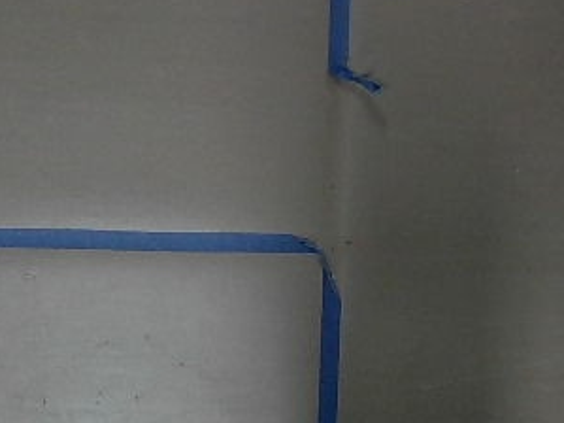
| the spot at 97,84 camera range | 452 mm |
| distance from the spot at 366,403 to the spot at 542,253 | 119 mm |
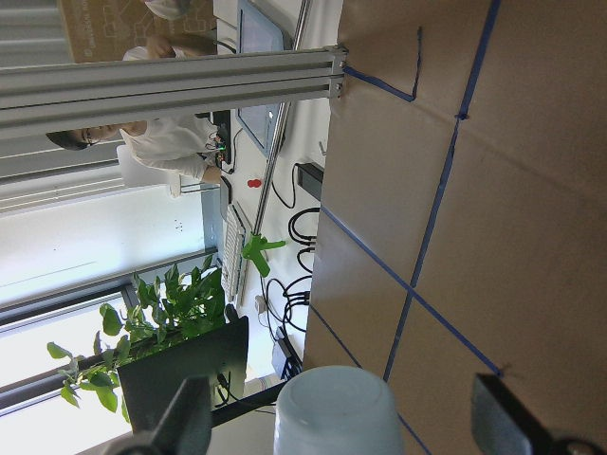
| the spot at 309,420 camera range | 193 mm |
| distance from the spot at 234,283 to the spot at 309,420 | 1324 mm |
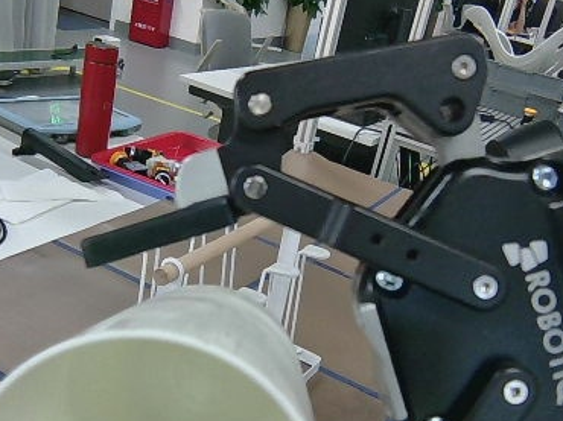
| the spot at 26,403 camera range | 176 mm |
| distance from the spot at 19,227 to the spot at 294,356 | 956 mm |
